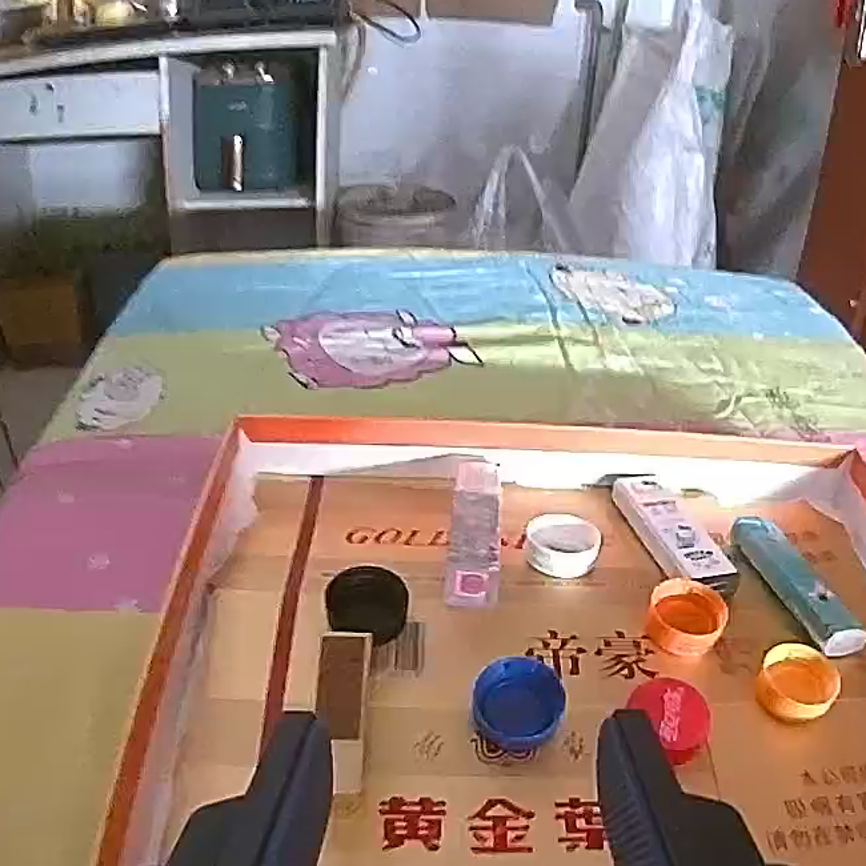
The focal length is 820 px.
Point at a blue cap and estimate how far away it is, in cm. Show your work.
Location: (516, 700)
Edge pixels: (517, 656), (517, 760)
Span in pixels = 760 − 656 = 104 px
Actual span ≈ 3.4 cm
Depth = focal length × actual span ÷ span in pixels = 820 × 3.4 ÷ 104 = 26.8 cm
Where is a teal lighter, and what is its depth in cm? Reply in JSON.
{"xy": [793, 584], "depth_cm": 31.6}
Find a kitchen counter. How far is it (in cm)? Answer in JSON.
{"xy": [80, 84], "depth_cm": 132.8}
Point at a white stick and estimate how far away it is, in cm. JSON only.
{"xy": [673, 530], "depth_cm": 33.9}
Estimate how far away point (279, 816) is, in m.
0.094
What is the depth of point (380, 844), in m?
0.233
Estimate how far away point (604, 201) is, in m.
1.464
